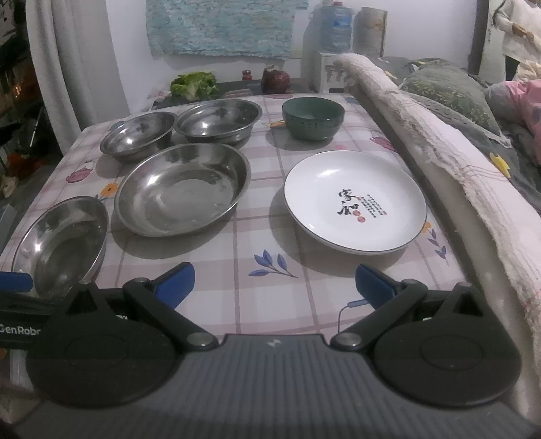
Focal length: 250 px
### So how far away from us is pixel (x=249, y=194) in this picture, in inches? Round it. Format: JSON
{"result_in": 14}

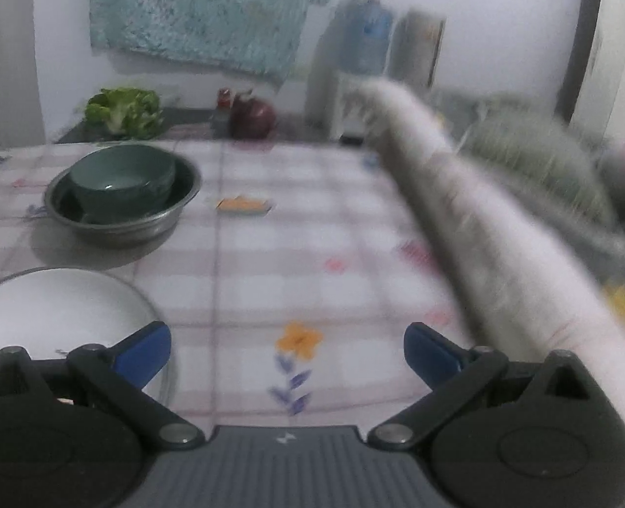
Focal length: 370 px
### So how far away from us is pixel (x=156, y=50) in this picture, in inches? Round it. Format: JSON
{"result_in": 67}

